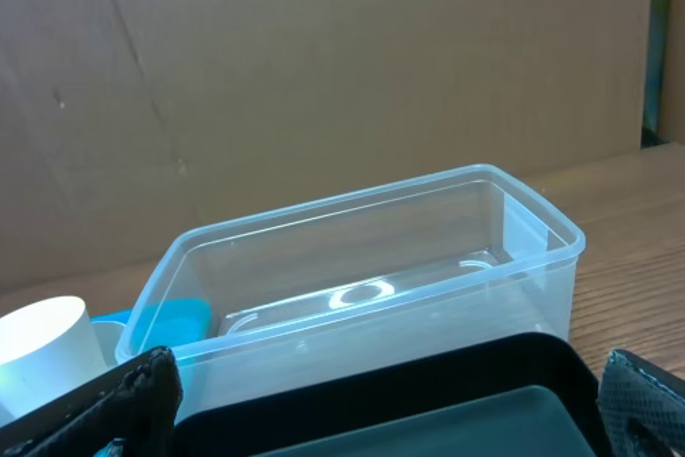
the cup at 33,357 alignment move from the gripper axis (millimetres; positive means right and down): -238, 139
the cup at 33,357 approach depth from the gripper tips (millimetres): 151
